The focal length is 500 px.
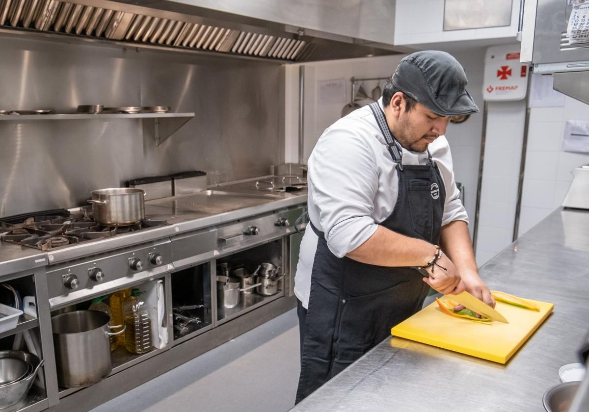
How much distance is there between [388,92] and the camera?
143cm

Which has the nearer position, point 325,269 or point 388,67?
point 325,269

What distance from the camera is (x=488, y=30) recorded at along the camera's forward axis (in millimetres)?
3156

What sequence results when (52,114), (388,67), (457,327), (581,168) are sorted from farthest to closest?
(388,67), (581,168), (52,114), (457,327)

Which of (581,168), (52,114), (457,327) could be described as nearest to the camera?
(457,327)

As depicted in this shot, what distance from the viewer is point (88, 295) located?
219cm

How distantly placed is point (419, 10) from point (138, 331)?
2671 millimetres

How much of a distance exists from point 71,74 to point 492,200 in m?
2.91

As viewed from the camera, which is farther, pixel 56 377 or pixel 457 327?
pixel 56 377

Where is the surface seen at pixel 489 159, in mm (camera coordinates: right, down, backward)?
(1410, -335, -3631)

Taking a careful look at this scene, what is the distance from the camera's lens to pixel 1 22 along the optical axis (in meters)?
2.35

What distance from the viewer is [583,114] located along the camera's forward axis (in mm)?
3230

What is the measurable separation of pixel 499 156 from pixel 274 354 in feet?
6.92

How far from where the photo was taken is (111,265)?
226 centimetres

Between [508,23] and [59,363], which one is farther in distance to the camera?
[508,23]

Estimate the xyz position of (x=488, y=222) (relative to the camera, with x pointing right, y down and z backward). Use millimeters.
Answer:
(1439, 122, -3723)

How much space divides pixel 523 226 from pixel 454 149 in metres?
0.76

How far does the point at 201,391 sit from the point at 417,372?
1665mm

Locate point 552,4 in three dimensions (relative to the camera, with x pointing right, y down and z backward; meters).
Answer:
(0.63, -0.49, -1.23)

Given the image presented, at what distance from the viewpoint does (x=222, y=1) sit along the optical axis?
2271 millimetres

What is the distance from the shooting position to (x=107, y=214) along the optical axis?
2.39 meters

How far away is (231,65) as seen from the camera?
372 centimetres

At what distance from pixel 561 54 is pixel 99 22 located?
2325 millimetres
